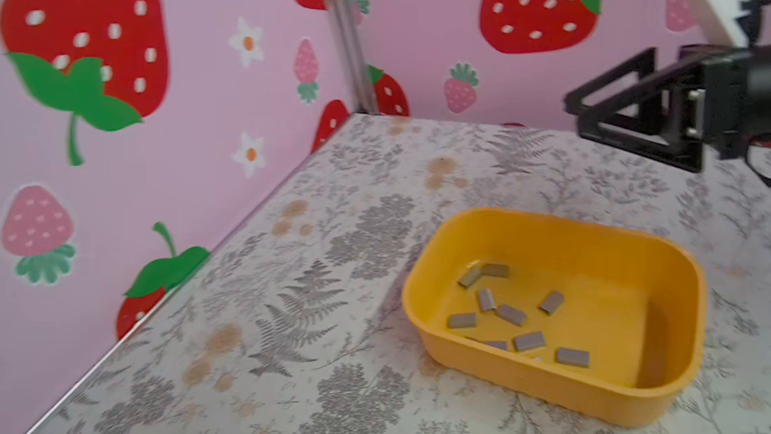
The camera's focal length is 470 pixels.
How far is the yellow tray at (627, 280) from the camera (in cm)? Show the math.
Actual size ≈ 17.0 cm
Edge pixels: (529, 394), (587, 223)
Size in pixels = √((587 − 529)² + (394 − 223)²) = 181 px
Depth = focal length × actual size ÷ size in pixels = 470 × 17.0 ÷ 181 = 44.1 cm
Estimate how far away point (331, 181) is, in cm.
72.0
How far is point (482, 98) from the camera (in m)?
0.819
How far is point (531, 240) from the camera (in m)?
0.502
